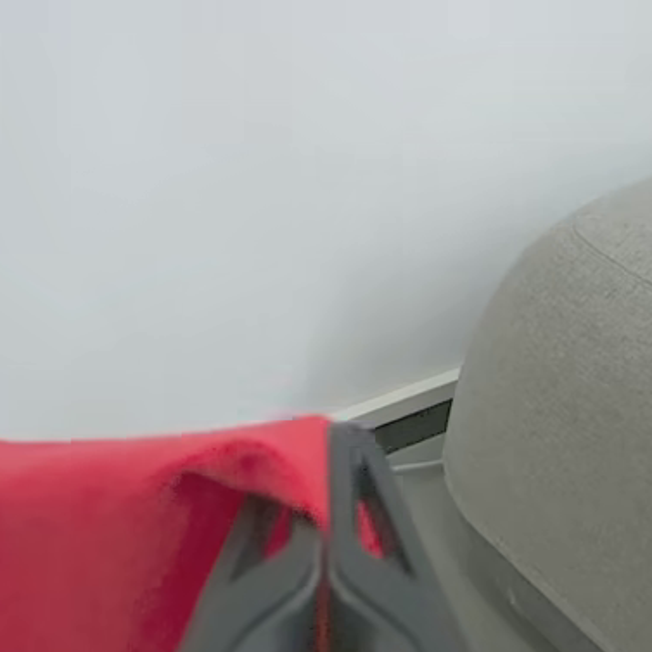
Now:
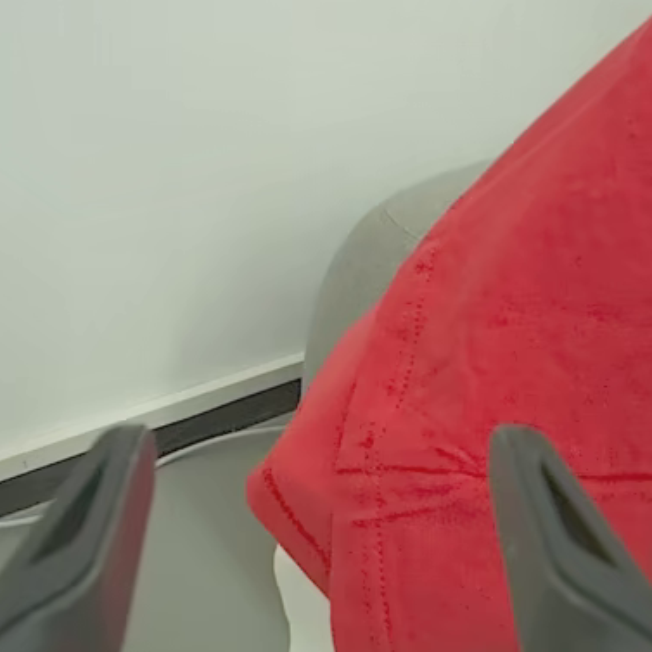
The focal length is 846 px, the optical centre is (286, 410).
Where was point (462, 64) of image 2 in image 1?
[638, 49]
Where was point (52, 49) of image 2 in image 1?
[188, 31]
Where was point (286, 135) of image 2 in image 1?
[440, 133]
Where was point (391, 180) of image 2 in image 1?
[547, 184]
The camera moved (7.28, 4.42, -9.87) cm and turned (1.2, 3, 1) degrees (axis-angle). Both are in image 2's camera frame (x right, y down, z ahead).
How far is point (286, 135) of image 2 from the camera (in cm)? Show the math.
Match in image 1: (440, 133)
Lens distortion: small
Without the rotation = (440, 133) rotated by (-1.2, -3, -1) degrees = (389, 152)
Disparity in x = 389 - 286 = 103 px
Pixels from centre = 389 - 286 = 103 px
Depth = (focal length × move right - pixels from centre × move ahead) / disparity = (846 × 7.28 - 103 × (-9.87)) / 103 = (6158.88 - (-1016.61)) / 103 = 7175.49 / 103 = 69.7 cm
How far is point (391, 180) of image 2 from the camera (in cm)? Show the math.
Match in image 1: (547, 184)
Lens distortion: small
Without the rotation = (547, 184) rotated by (-1.2, -3, -1) degrees = (494, 202)
Disparity in x = 494 - 391 = 103 px
Pixels from centre = 494 - 286 = 208 px
Depth = (focal length × move right - pixels from centre × move ahead) / disparity = (846 × 7.28 - 208 × (-9.87)) / 103 = (6158.88 - (-2052.96)) / 103 = 8211.84 / 103 = 79.7 cm
